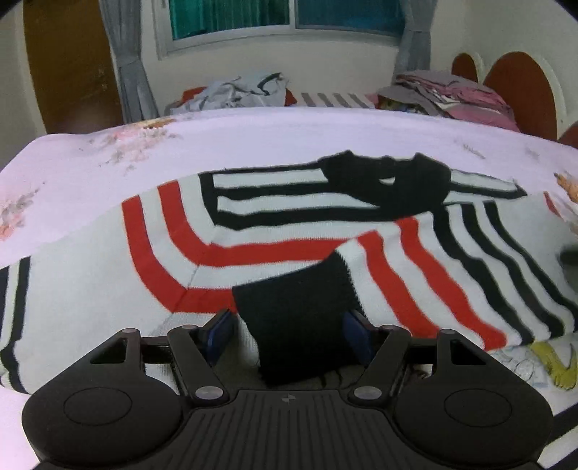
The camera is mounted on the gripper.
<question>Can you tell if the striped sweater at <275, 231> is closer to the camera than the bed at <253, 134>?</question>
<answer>yes</answer>
